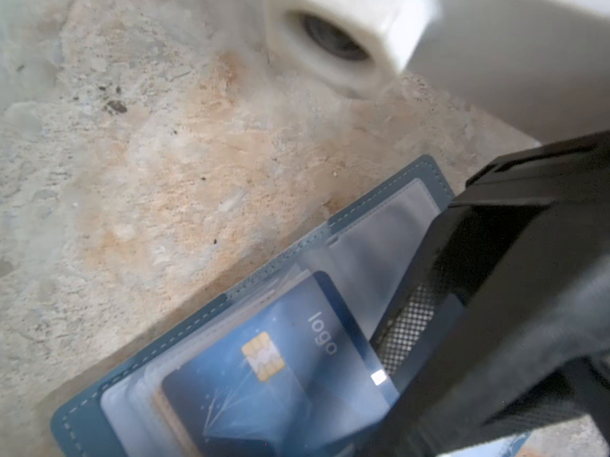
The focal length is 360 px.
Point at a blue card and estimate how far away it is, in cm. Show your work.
Location: (261, 376)
Edge pixels: (190, 441), (363, 336)
Apparent span = √((363 - 190)² + (441 - 336)²) = 202 px
Actual span ≈ 5.4 cm
Distance from the camera = focal length · actual span / apparent span = 360 · 5.4 / 202 = 9.6 cm
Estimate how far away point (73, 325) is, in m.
0.105
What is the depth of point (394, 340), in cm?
10.2
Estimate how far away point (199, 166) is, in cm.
12.5
